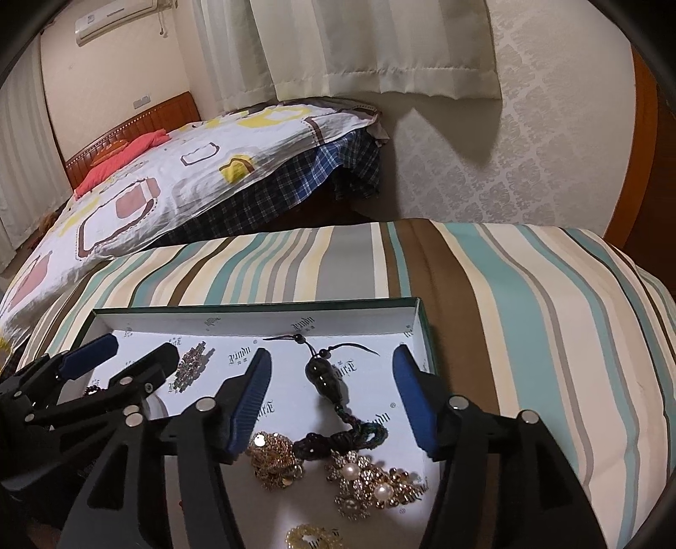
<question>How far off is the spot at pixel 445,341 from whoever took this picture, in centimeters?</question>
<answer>Approximately 16.0 cm.</answer>
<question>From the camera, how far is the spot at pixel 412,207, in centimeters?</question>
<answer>Close to 82.9 cm.</answer>
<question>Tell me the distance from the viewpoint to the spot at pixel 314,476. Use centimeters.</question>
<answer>It's roughly 11.7 cm from the lens.</answer>
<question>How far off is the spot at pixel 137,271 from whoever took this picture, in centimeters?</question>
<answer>Approximately 30.4 cm.</answer>
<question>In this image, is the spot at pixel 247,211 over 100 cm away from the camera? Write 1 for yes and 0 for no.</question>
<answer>0</answer>
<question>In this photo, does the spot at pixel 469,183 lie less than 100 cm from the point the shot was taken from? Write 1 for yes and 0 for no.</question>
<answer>1</answer>
